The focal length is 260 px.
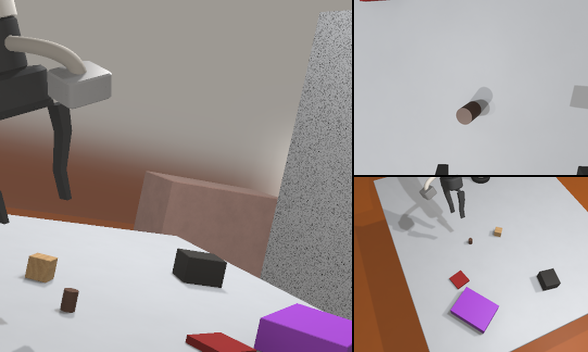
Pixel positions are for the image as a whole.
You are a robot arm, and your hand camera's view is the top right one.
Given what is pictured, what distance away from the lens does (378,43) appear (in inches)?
11.04

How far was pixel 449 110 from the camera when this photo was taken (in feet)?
0.86

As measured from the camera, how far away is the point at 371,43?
28.5 cm

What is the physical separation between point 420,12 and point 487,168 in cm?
16.9

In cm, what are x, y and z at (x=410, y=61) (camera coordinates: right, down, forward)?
(-6.3, -2.8, 26.8)

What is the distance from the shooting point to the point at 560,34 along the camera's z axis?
0.664 feet

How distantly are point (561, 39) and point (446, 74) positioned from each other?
0.11 meters

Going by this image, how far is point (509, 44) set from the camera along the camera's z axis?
0.725 ft

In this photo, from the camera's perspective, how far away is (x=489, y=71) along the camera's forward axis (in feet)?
0.77

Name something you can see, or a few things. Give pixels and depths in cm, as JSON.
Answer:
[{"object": "cap", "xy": [468, 112], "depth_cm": 22.8}]

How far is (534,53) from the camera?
214 millimetres

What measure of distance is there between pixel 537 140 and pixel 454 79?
0.314 ft

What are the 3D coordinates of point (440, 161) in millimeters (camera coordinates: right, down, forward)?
(-33, 82, 283)

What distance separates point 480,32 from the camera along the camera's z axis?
229mm

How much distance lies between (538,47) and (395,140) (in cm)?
19.7
